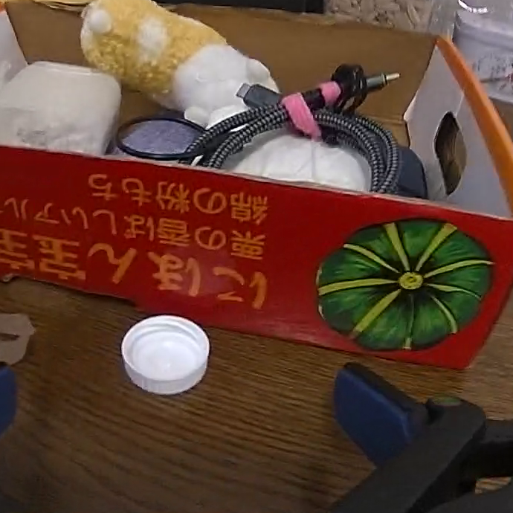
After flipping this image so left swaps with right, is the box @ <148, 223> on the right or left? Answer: right
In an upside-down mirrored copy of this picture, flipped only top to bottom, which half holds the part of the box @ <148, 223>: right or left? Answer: left
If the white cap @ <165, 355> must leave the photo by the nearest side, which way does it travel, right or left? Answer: left
